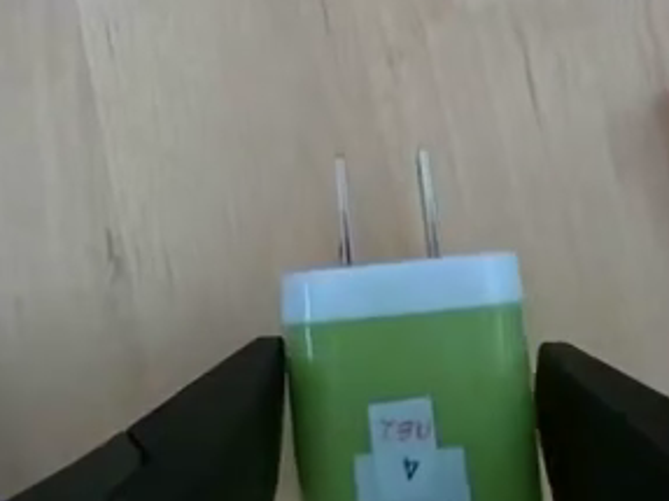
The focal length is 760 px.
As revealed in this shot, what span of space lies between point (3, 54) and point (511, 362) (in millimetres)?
99

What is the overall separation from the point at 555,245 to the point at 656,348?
0.024 metres

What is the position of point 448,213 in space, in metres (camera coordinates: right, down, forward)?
(0.019, -0.006, 0.128)

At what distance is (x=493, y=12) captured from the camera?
0.131 m

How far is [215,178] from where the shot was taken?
128 mm

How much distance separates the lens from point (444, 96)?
0.425ft

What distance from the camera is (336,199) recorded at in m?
0.128

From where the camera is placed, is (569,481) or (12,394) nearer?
(569,481)

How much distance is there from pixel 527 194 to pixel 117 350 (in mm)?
74

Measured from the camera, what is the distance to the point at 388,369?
0.306 feet

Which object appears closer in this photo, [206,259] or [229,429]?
[229,429]

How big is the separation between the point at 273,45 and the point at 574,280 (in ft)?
0.214

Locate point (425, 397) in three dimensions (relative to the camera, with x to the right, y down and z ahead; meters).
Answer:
(0.011, 0.018, 0.093)

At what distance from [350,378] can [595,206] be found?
0.060 m

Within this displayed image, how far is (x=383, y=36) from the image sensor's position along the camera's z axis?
0.130 meters

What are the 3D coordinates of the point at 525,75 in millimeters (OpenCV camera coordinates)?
(33, -30, 130)

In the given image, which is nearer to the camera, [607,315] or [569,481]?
[569,481]

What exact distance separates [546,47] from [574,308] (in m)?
0.045

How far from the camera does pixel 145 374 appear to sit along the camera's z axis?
12.5cm

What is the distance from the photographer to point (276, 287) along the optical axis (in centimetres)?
12.6

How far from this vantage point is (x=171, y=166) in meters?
0.128
